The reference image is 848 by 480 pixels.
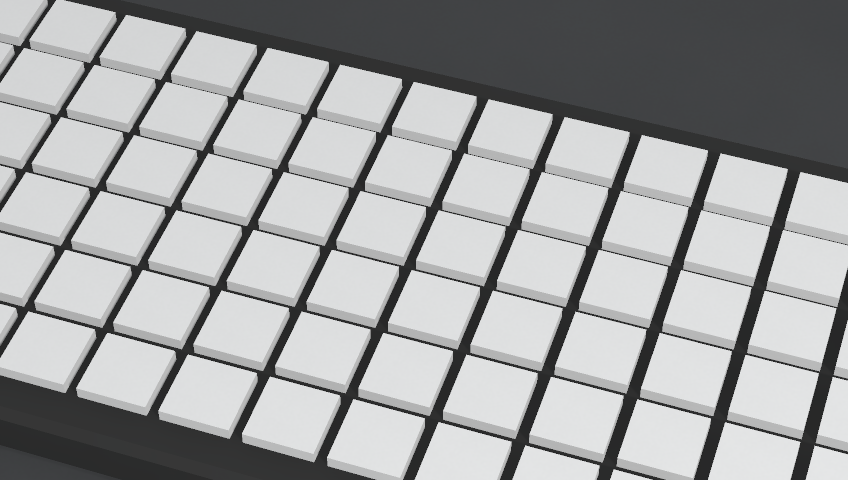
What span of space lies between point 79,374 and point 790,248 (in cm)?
16.0

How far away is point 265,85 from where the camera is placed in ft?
1.66

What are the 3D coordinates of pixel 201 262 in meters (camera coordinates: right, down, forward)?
(-0.050, 0.005, 0.468)

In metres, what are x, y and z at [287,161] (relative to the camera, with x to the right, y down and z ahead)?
(-0.032, -0.019, 0.493)

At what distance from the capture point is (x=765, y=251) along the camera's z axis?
47.4 centimetres

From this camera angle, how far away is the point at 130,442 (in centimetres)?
43.9

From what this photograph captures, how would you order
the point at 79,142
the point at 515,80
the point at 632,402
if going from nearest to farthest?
the point at 632,402, the point at 79,142, the point at 515,80

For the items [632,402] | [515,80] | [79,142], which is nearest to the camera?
[632,402]

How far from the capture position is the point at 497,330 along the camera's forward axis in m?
0.46

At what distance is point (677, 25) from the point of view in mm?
544

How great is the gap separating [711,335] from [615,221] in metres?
0.04

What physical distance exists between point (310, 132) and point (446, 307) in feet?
0.20

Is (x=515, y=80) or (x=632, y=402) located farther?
(x=515, y=80)

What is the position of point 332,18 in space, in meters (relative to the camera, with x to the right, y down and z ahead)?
(-0.024, -0.058, 0.547)

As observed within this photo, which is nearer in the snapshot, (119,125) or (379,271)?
(379,271)

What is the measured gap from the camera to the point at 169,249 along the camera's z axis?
471mm

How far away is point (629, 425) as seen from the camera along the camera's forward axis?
0.44 meters

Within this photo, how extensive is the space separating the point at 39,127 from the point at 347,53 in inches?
3.06

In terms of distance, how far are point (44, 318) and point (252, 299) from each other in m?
0.05

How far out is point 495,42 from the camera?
0.54m

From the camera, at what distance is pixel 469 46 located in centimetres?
53.9

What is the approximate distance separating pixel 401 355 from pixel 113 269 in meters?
0.07

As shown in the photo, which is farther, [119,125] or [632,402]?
[119,125]
